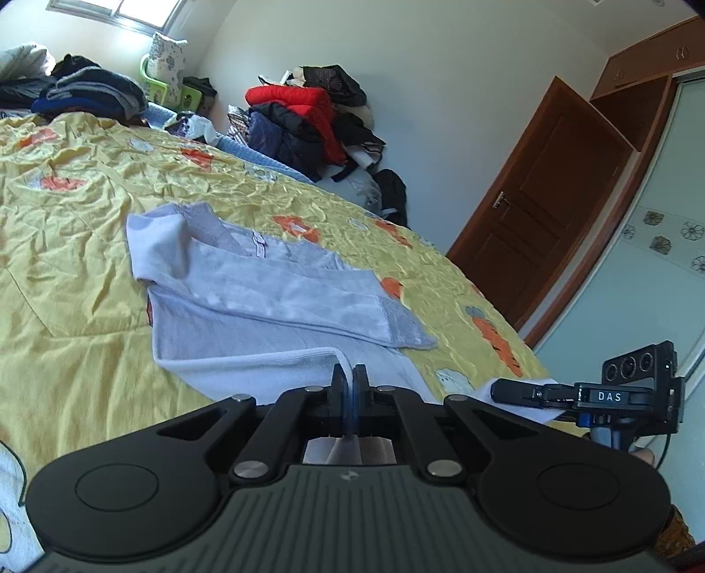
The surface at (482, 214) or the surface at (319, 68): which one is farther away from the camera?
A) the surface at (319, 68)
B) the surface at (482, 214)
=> B
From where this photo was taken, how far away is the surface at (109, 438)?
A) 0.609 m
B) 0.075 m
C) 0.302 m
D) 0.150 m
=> D
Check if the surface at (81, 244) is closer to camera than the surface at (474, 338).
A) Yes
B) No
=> A
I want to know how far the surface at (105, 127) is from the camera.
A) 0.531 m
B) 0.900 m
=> A
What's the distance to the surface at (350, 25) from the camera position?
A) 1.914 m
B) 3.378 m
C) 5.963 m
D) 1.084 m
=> A
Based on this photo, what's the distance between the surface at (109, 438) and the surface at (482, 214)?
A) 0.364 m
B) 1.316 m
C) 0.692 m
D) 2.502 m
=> D
